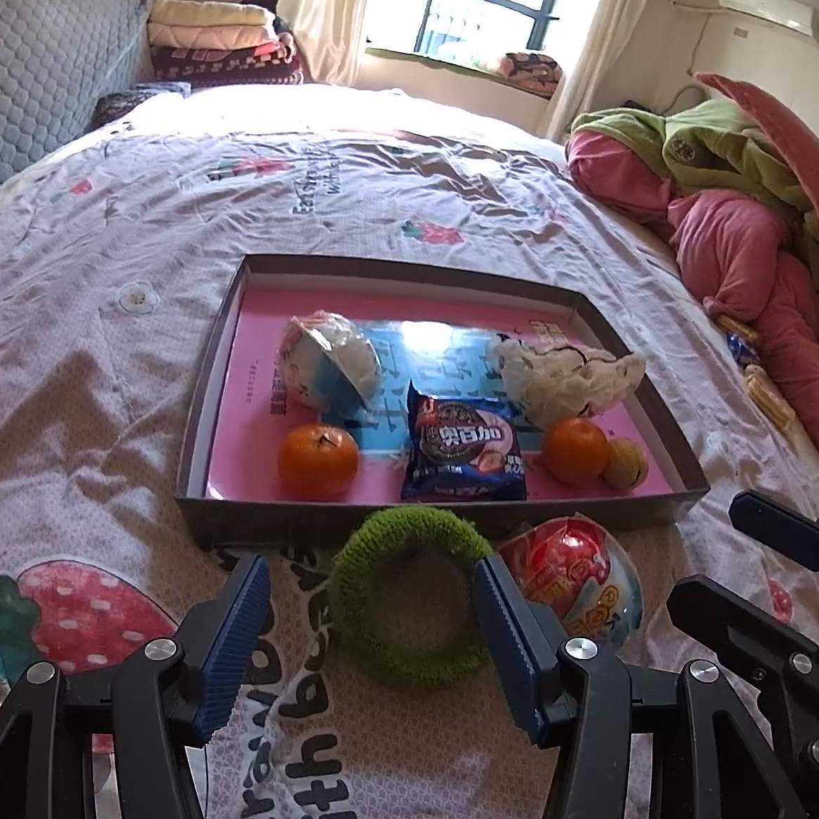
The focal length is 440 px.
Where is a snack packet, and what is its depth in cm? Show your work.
Pixel: (462, 446)
Edges: (410, 441), (520, 448)
Apparent span = √((520 - 410)² + (448 - 441)²) = 110 px
True span ≈ 5.7 cm
Depth = focal length · true span / apparent span = 440 · 5.7 / 110 = 22.8 cm
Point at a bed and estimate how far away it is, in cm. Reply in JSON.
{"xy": [65, 306], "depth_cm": 25.9}
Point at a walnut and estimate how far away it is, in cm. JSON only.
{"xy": [627, 462], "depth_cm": 22.4}
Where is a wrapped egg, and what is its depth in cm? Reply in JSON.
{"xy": [576, 581], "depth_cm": 15.4}
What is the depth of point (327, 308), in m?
0.32
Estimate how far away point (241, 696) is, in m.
0.15
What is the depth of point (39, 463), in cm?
19.9
